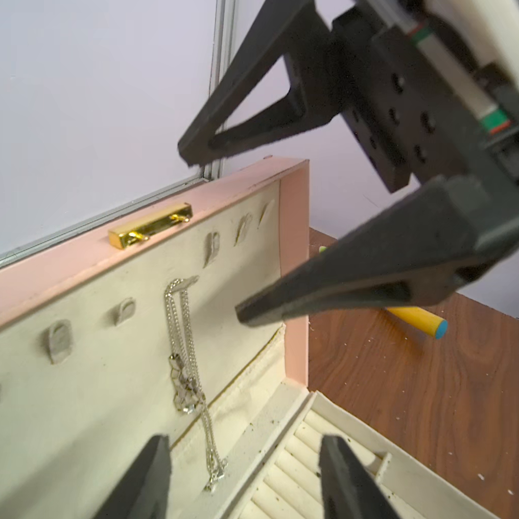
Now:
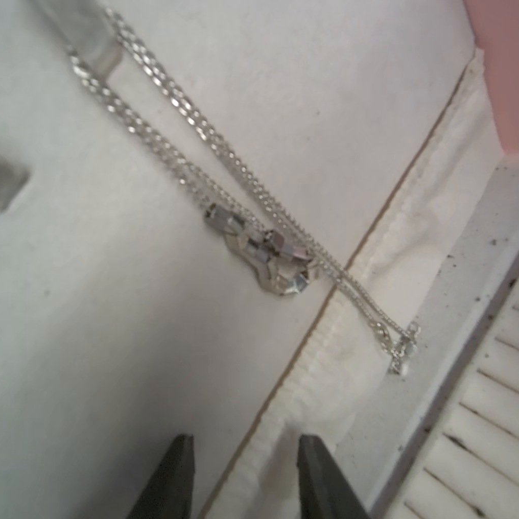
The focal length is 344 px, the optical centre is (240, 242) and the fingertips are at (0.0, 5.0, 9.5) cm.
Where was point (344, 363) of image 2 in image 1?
[190, 466]
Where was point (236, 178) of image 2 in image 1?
[187, 345]
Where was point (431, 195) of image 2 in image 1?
[252, 384]
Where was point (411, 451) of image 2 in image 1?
out of view
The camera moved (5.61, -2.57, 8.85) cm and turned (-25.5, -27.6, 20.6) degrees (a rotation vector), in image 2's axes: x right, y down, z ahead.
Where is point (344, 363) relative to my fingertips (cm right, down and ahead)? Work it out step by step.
Match in image 1: (190, 466)
Lens distortion: small, but non-square pixels can throw off triangulation
Estimated depth ~ 12.1 cm
Right of the camera ~ 3.7 cm
Down from the camera ~ 4.0 cm
Offset = (right, down, depth) - fingertips = (3.7, 4.0, 12.1) - (0.0, 5.0, 9.5) = (3.7, -1.0, 2.6) cm
Between the fingers? no
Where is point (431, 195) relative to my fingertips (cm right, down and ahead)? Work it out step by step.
Match in image 1: (252, 384)
Lens distortion: small, but non-square pixels can throw off triangulation
Estimated depth ~ 13.6 cm
Right of the camera = (x - centre x) * depth / focal length = (431 - 240) * 13.6 / 344 = 7.6 cm
Down from the camera = (y - centre y) * depth / focal length = (195 - 242) * 13.6 / 344 = -1.9 cm
Offset = (right, down, depth) - fingertips = (7.6, -1.9, 13.6) - (0.0, 5.0, 9.5) = (7.6, -6.9, 4.1) cm
Between the fingers? no
